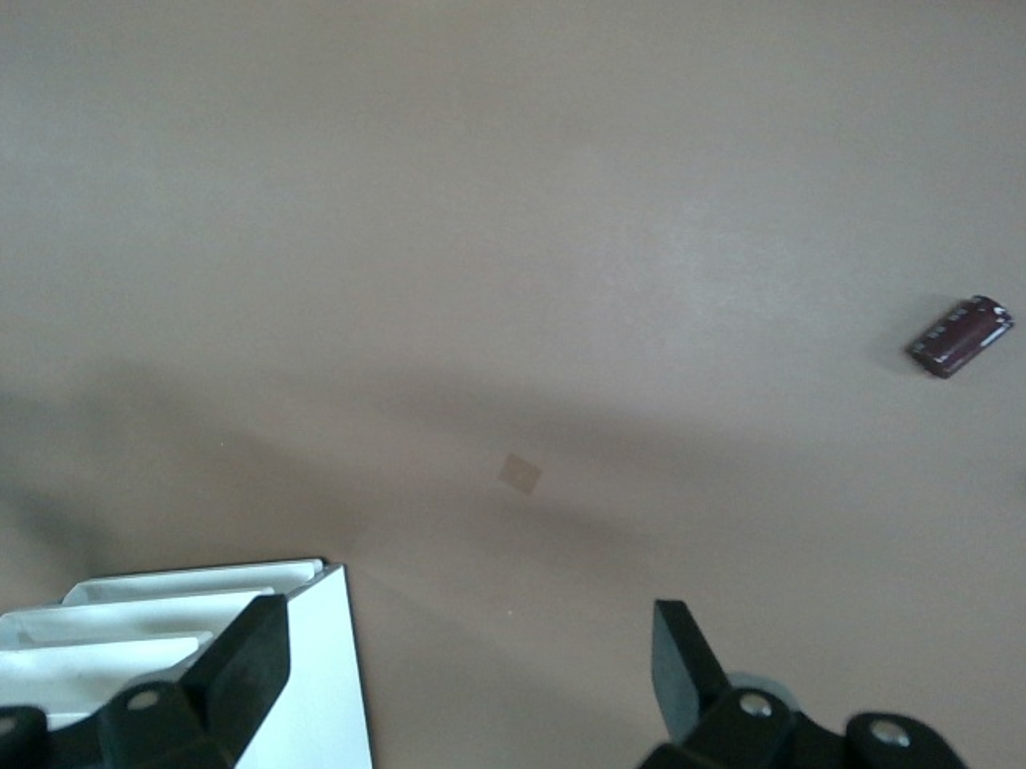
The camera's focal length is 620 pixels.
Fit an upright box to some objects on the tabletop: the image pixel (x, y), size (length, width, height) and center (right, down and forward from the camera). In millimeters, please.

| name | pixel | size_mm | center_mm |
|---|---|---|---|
| dark brown capacitor | [973, 324] | [55, 29, 25] | [292, -32, 404] |

